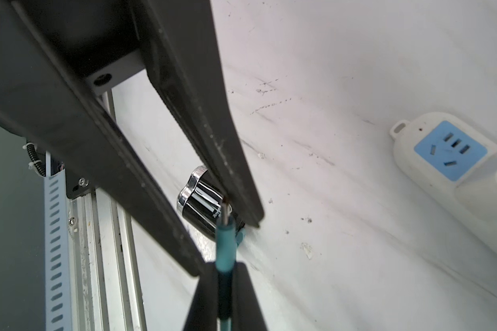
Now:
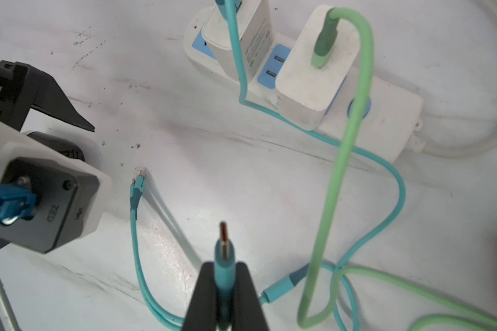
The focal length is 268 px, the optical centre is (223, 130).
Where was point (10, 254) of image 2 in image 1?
[154, 267]
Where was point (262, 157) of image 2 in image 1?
[470, 302]
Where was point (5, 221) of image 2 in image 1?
moved
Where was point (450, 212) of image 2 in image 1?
out of view
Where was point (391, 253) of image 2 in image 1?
out of view
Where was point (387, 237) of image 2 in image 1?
out of view
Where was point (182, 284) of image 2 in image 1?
out of view
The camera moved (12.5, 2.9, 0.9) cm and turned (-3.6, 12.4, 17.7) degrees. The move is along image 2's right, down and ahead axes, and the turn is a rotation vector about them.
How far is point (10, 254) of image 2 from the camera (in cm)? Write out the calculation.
In image 1: (154, 267)
Lens distortion: small, but non-square pixels can throw off triangulation
Estimated depth: about 27.4 cm
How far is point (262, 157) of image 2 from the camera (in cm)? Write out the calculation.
In image 1: (470, 302)
Lens distortion: small, but non-square pixels can throw off triangulation
Estimated depth: about 22.7 cm
